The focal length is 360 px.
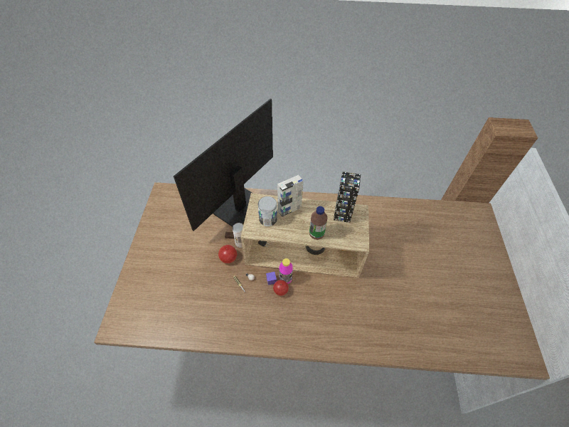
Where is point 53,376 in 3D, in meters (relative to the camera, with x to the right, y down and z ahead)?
(-1.344, 0.946, 2.097)

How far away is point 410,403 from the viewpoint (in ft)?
6.660

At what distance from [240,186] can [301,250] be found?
40.4cm

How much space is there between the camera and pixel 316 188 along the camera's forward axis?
9.714 feet

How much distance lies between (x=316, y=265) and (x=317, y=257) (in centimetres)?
4.1

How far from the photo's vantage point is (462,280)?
1.583m

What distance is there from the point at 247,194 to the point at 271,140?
0.999 feet

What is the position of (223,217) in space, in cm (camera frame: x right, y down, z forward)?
(-29.7, 1.9, 176.1)

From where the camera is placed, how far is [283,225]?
146.4 centimetres

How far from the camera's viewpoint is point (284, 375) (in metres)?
2.112

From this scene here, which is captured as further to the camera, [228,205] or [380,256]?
[228,205]

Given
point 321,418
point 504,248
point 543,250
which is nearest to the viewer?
point 543,250

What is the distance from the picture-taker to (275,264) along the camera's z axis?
1.611 meters

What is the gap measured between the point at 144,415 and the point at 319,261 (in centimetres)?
133.8

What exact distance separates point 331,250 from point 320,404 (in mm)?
973

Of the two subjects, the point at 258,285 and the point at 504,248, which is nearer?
the point at 258,285

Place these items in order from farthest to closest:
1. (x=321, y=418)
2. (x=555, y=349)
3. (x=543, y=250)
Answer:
(x=321, y=418), (x=543, y=250), (x=555, y=349)

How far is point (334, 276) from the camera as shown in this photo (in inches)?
62.58

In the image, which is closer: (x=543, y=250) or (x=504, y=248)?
(x=543, y=250)

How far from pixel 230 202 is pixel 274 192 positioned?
23.3 centimetres

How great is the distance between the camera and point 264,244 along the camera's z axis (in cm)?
166.0

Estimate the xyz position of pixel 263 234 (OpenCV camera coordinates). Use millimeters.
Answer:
(-84, 84, 1438)

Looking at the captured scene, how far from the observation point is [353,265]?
1611 mm
